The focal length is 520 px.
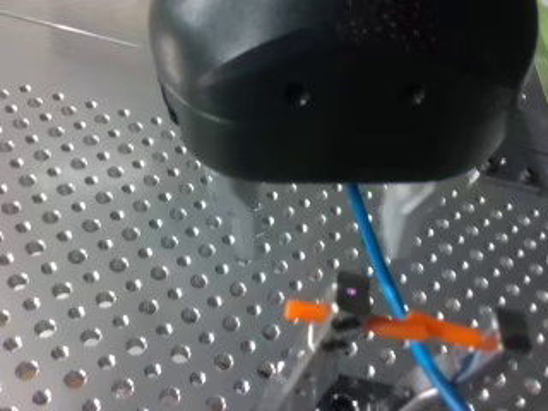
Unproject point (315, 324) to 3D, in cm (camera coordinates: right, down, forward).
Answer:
(0.7, 1.9, 8.2)

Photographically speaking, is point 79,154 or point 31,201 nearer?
point 31,201

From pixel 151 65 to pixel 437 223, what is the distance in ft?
0.72

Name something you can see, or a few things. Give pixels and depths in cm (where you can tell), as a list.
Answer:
- blue cable (375, 257)
- fork clip (439, 333): 8.2 cm

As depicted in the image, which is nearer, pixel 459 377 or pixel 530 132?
pixel 459 377

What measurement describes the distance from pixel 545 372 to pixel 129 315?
0.22 m

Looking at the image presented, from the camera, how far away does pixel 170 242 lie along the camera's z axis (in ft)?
0.91

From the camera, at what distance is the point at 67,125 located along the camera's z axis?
0.31 m

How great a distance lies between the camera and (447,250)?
0.32 metres

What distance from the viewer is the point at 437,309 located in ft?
0.93

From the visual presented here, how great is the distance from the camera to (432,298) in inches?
11.29

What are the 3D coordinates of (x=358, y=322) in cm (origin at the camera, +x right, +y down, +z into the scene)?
(1.3, 1.8, 7.7)

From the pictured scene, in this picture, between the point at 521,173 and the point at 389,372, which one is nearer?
the point at 389,372

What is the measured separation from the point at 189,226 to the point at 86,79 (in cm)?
13.2

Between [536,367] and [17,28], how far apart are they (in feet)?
1.26

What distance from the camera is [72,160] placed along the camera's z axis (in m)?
0.30

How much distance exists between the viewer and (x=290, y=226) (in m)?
0.30

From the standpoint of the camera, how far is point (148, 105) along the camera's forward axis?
33.9 cm
